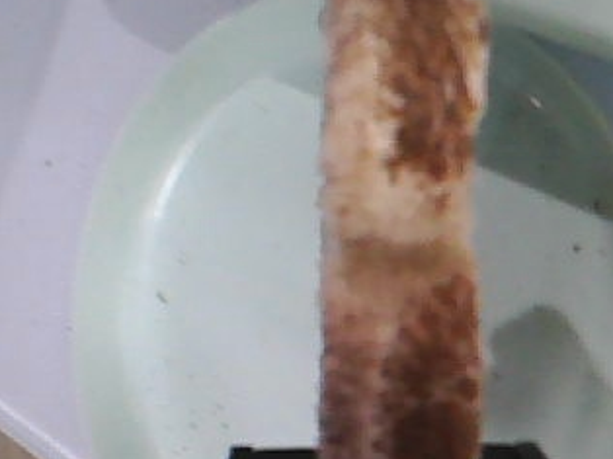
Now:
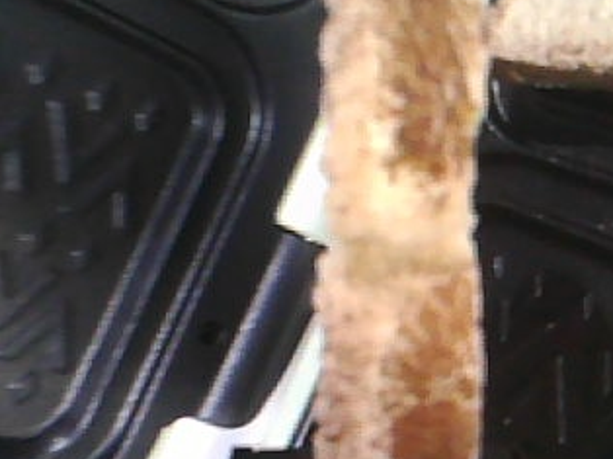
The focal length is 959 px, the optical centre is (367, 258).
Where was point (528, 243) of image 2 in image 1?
out of view
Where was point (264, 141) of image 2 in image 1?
out of view
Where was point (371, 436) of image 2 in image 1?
moved
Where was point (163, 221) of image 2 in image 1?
out of view
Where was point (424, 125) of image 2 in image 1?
moved
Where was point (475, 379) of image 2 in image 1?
moved
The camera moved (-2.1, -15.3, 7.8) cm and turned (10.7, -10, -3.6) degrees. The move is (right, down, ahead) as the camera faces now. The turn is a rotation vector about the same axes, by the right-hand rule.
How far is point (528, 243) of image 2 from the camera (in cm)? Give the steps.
Match in image 1: out of view, so can't triangulate
Depth by eye: about 21.0 cm
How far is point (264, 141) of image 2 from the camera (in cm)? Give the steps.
Match in image 1: out of view, so can't triangulate
Depth by eye: about 22.9 cm
